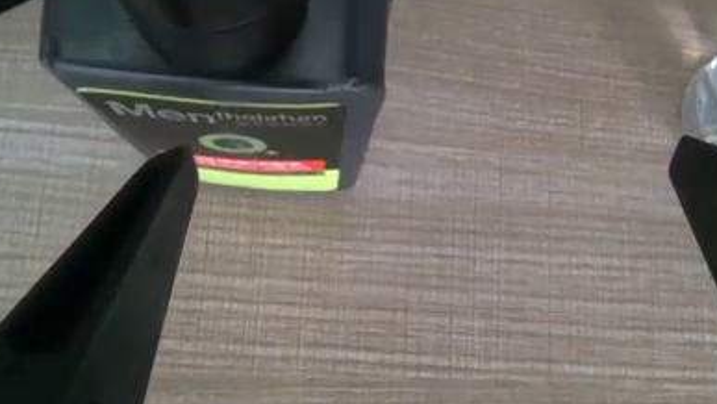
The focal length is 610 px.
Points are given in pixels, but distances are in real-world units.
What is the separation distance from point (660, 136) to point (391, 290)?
112mm

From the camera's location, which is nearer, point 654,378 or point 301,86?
point 301,86

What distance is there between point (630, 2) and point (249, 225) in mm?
161

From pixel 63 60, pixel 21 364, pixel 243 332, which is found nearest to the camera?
pixel 21 364

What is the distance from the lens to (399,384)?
18.9cm

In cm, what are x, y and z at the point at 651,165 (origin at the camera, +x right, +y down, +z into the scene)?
(10.4, -1.3, 20.7)

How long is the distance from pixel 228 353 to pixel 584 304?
11.6 centimetres

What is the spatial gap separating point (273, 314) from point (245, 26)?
0.123 metres

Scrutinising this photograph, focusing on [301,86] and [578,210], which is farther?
[578,210]

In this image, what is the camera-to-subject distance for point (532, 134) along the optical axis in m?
0.206

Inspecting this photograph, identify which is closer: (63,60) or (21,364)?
(21,364)

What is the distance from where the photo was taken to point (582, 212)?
0.203 m

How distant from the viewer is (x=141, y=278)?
0.306 feet

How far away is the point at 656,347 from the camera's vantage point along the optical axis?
0.196 metres

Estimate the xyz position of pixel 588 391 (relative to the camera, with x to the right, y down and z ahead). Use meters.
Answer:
(0.075, 0.062, 0.192)

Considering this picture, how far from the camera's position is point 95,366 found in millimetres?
76

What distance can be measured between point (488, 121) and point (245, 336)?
0.353 ft

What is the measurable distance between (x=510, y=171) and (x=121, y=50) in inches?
5.56

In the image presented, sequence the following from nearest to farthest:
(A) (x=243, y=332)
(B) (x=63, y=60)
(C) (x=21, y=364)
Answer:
(C) (x=21, y=364) < (B) (x=63, y=60) < (A) (x=243, y=332)

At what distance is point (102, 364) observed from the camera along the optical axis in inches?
3.10

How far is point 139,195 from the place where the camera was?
4.05 inches

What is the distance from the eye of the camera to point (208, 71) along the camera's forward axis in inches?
3.70

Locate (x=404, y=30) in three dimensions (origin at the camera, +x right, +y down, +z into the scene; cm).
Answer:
(1.6, -6.0, 21.0)
